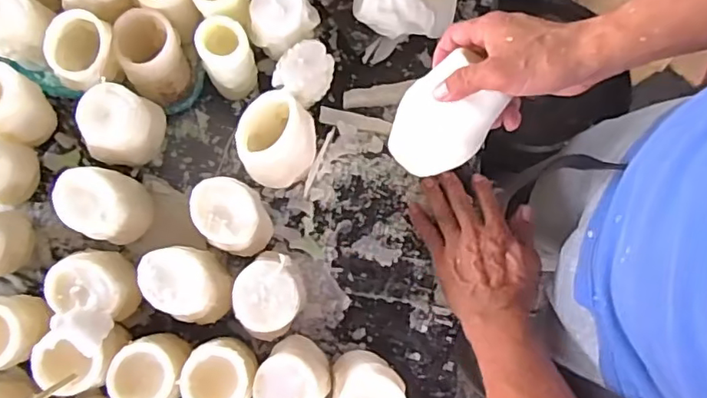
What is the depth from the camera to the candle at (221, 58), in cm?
60.4
